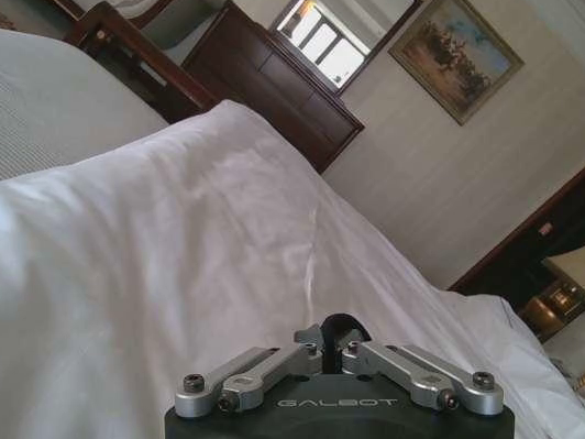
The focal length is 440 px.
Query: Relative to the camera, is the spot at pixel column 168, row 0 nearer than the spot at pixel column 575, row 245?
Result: yes
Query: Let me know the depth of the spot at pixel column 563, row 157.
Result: 3.3 m
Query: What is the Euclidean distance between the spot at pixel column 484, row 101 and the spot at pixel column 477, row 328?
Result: 2.4 m
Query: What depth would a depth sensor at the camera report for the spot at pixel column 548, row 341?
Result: 2.5 m
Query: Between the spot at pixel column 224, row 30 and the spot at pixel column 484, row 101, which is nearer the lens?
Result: the spot at pixel column 224, row 30
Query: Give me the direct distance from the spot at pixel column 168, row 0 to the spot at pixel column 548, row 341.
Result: 2.9 m
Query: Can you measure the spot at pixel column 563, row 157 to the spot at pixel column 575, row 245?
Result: 0.7 m
